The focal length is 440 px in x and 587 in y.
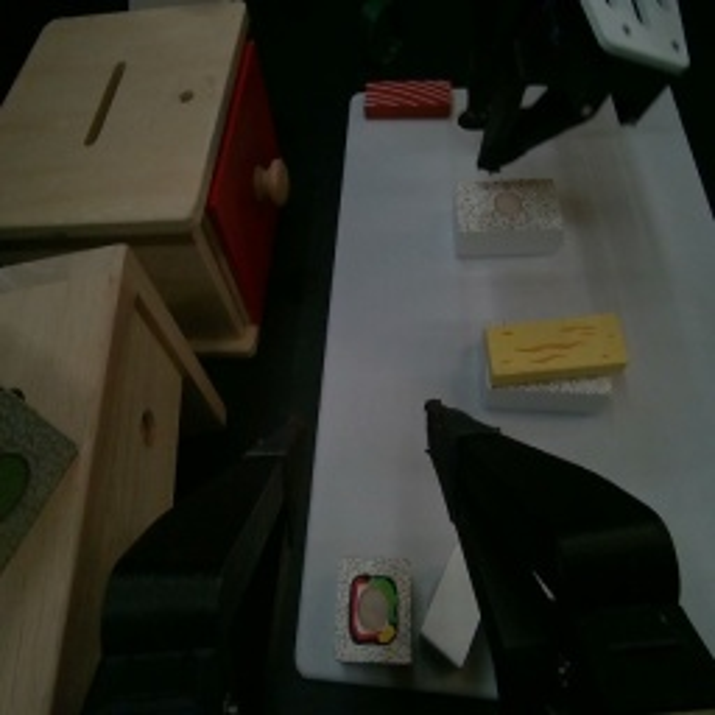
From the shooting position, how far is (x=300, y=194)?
1.166 feet

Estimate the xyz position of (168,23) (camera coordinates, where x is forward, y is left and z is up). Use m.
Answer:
(0.302, 0.133, 0.177)

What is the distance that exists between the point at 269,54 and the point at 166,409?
32.5cm

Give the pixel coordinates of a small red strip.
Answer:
(411,104)

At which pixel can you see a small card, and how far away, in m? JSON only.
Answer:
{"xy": [370, 601], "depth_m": 0.209}

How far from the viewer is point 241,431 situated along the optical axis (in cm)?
28.8

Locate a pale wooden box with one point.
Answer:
(113, 127)

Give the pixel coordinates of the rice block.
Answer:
(506,216)

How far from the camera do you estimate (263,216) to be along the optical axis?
319mm

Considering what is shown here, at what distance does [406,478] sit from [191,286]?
6.16 inches

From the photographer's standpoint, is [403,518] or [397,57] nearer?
[403,518]

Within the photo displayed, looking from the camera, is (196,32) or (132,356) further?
(196,32)

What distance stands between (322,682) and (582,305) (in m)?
0.23

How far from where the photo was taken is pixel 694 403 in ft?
0.82

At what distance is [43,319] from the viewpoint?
0.592ft

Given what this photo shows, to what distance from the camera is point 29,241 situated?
0.24 metres

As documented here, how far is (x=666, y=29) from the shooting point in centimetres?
19.6

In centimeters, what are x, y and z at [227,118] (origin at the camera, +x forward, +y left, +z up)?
(27.6, 8.3, 11.5)

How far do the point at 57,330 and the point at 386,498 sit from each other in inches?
6.74

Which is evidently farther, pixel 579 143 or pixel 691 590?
pixel 579 143

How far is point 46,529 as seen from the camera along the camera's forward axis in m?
0.15
